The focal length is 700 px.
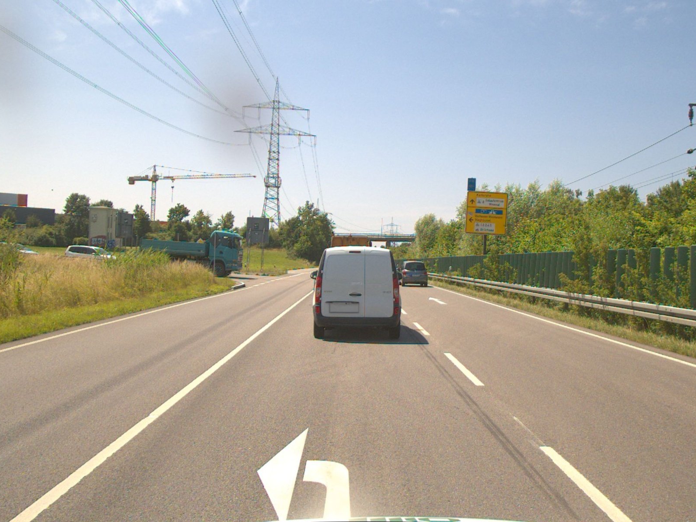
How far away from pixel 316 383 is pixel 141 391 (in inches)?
83.0

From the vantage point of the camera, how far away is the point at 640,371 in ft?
33.3

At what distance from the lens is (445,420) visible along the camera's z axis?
6921mm

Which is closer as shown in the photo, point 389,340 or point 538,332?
point 389,340

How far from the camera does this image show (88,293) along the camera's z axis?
22.2 m

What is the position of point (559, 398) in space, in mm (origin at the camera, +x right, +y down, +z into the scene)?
(2431, 1513, 8038)

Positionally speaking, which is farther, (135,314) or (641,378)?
(135,314)

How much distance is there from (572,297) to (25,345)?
14.8 metres

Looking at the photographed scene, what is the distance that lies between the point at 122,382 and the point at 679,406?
6.58m

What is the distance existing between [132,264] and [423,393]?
81.3 feet

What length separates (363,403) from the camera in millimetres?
7651

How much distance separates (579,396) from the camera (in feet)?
26.7

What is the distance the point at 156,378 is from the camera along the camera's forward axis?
9130 millimetres

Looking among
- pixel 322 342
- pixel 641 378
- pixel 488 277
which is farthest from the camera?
pixel 488 277

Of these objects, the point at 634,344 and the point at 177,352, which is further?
the point at 634,344

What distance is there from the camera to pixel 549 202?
43226mm

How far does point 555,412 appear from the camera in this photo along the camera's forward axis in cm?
720

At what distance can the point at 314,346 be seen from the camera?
12.6m

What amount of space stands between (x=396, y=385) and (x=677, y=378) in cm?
404

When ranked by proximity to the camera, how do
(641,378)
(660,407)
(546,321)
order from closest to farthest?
(660,407), (641,378), (546,321)

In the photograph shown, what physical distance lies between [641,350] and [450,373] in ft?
16.0

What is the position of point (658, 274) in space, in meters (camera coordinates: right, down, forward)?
(6.98, 0.28, 15.62)

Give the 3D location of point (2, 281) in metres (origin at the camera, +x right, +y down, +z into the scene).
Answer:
(-8.70, 0.49, 17.95)
